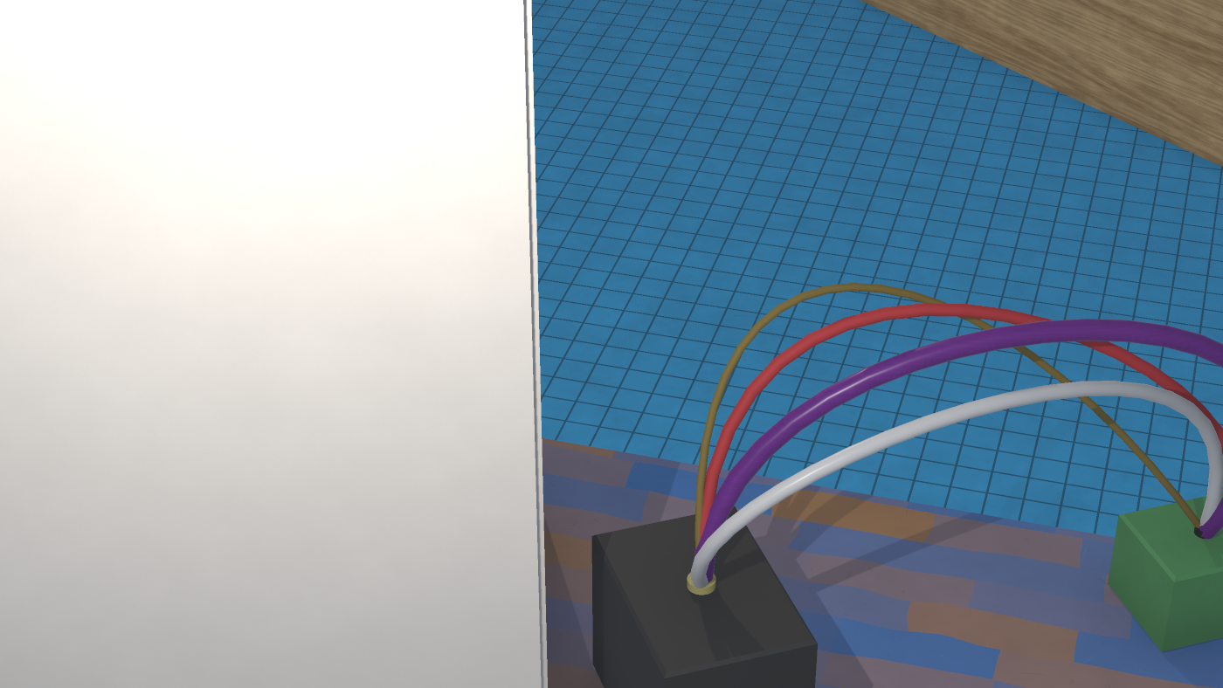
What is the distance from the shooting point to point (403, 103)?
96.4 cm

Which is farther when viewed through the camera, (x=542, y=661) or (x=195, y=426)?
(x=542, y=661)

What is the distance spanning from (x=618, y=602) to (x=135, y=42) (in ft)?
1.546

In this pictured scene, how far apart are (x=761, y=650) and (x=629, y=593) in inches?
3.39

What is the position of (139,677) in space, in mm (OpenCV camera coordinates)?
(-240, 170, 1136)

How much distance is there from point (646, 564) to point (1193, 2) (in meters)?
2.565

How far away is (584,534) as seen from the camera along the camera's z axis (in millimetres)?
1459

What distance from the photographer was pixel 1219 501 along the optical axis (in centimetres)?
134.2

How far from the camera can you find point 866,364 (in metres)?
3.178

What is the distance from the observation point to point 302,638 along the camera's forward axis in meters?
1.128

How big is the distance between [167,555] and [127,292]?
15.3 cm

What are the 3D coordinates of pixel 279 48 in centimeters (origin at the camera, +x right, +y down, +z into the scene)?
(-14.1, -12.5, 94.5)

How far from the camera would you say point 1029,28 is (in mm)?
3871

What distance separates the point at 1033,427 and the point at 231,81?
223.7 cm

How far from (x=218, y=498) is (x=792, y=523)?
50.1cm

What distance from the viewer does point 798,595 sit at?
140.8cm

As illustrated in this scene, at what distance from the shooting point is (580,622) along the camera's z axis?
138.7 cm

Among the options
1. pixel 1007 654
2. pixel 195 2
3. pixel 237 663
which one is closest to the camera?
pixel 195 2

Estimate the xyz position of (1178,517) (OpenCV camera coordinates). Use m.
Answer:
(0.350, 0.107, 1.378)

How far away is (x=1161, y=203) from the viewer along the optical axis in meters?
3.552

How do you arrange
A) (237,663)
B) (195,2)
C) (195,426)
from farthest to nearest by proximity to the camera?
(237,663)
(195,426)
(195,2)

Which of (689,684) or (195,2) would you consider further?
(689,684)
